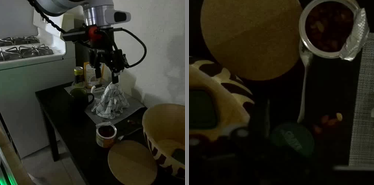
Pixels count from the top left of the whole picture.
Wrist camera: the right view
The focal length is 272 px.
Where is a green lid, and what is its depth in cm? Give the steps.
Location: (293, 138)
Edges: (273, 128), (314, 145)
Span in pixels = sqrt((314 - 273)^2 + (145 - 128)^2) = 44 px
Real span: about 8.3 cm
Depth = focal length * real span / span in pixels = 272 * 8.3 / 44 = 51.3 cm
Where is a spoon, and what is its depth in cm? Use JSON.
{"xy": [304, 89], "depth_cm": 46.8}
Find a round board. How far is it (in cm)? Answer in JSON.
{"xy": [250, 24], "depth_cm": 44.3}
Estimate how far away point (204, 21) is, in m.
0.460
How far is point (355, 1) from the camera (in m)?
0.380
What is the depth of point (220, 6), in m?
0.444
